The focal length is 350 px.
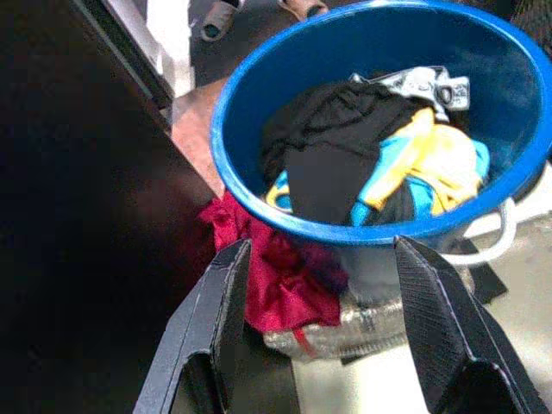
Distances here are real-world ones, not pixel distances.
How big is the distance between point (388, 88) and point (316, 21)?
0.377 ft

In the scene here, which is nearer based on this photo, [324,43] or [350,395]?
[324,43]

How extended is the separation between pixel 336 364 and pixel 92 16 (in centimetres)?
105.8

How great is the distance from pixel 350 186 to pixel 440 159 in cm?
9.5

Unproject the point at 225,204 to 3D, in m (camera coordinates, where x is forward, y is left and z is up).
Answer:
(0.509, 0.075, 0.003)

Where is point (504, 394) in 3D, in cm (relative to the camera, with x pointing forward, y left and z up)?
(6.1, -4.0, -3.3)

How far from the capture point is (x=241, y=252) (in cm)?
10.1

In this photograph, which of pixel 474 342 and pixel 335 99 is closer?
pixel 474 342

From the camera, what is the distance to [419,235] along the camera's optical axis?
0.250m

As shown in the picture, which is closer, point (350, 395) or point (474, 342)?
point (474, 342)

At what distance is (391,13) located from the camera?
39.0cm

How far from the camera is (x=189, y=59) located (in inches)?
51.90

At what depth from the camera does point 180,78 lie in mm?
1273

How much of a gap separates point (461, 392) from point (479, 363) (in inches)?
0.42

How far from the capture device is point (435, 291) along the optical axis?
0.272 feet

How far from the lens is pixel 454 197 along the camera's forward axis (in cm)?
33.3

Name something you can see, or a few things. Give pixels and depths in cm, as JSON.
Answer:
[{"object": "red cloth", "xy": [276, 285], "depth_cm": 48.7}, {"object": "black garment", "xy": [335, 147], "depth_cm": 38.1}]

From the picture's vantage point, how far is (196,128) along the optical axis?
43.94 inches
